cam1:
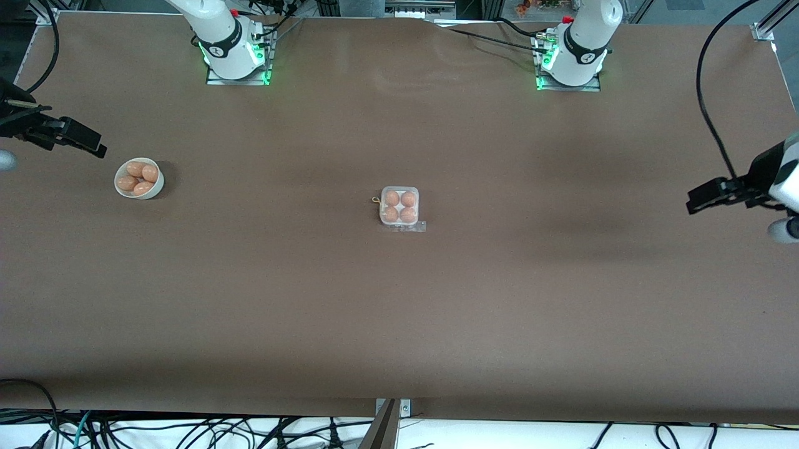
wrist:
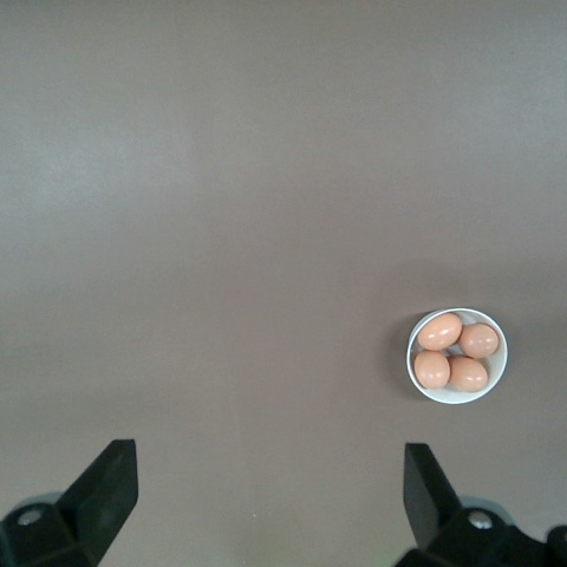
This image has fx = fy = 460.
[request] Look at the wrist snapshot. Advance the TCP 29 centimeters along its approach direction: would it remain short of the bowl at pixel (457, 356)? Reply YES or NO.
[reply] YES
